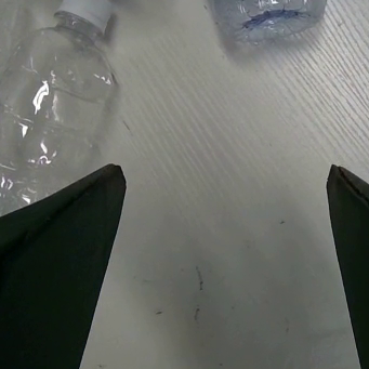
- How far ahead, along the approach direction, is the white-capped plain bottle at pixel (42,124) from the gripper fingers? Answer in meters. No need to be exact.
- Around 0.09 m forward.
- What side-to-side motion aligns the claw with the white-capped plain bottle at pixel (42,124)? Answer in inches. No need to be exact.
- Close to 5 in to the left.
